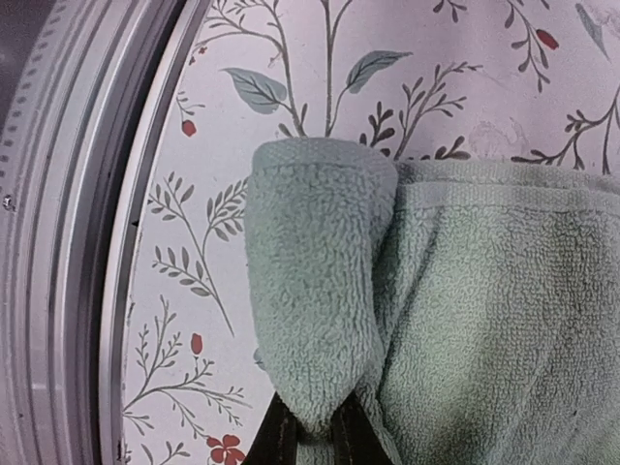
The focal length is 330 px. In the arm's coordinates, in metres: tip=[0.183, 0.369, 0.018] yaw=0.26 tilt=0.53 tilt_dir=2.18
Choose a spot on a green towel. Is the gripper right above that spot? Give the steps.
Green towel: at (444, 290)
Going straight down, the gripper lands at: (324, 380)
Offset right in the picture ≈ 0.040 m
Offset up in the picture ≈ 0.032 m
Picture right, in the arm's axes = (cos(yaw), sin(yaw)) = (cos(0.26), sin(0.26)) = (0.966, 0.257)
Picture up, in the arm's axes = (-sin(yaw), cos(yaw)) = (-0.257, 0.966)
Move = offset right * picture right + offset up * picture up = 0.040 * (0.966, 0.257) + 0.032 * (-0.257, 0.966) = (0.030, 0.041) m
New position = tip + move = (0.183, 0.369) + (0.030, 0.041) = (0.213, 0.410) m
Distance to move = sqrt(0.030^2 + 0.041^2) = 0.051 m
Lined up (within 0.02 m)? 0.051 >= 0.02, so no
